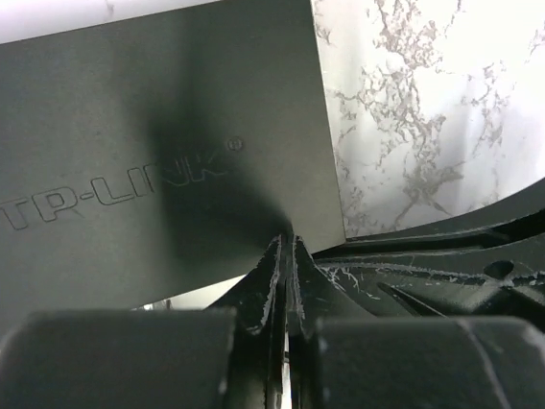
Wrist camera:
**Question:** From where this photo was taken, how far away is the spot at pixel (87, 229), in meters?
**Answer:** 0.131 m

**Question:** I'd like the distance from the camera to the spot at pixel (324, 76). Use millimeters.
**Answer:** 155 mm

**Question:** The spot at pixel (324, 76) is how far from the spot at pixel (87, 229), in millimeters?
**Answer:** 108 mm

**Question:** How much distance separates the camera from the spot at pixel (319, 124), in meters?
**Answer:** 0.137 m

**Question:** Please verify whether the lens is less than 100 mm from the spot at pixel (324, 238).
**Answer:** No

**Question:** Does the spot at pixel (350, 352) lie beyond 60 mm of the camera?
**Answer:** No

